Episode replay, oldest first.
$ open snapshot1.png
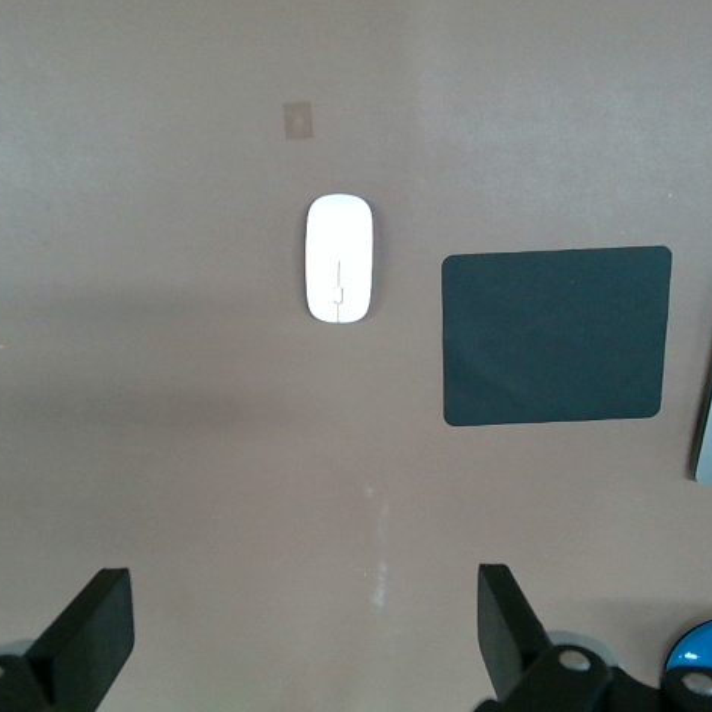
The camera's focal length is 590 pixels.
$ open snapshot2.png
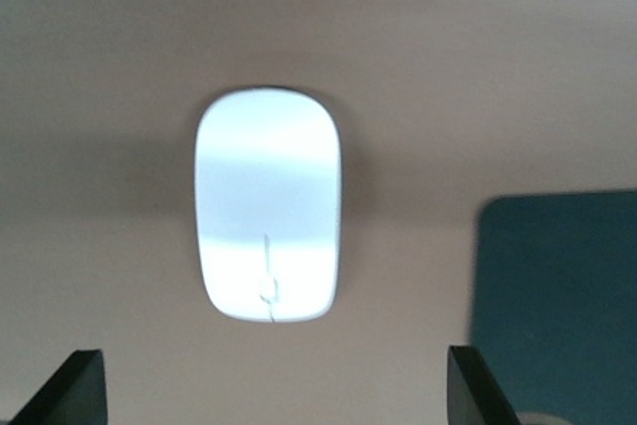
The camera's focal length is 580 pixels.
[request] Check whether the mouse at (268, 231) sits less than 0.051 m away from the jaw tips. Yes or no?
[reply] no
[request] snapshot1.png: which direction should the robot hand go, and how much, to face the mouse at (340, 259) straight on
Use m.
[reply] 0.006 m to the right, 0.115 m up
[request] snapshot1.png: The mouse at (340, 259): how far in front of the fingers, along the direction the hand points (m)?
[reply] approximately 0.360 m
